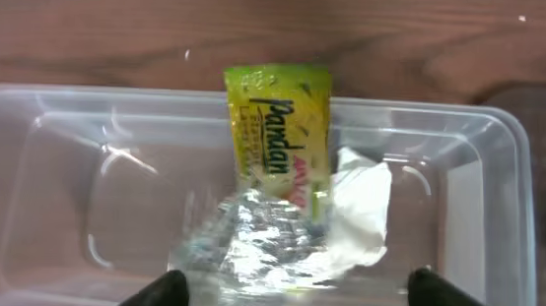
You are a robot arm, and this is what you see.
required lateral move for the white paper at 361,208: right
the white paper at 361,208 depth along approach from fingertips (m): 0.135
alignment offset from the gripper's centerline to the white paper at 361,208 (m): right by 0.047; down by 0.059
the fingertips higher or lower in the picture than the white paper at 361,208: lower
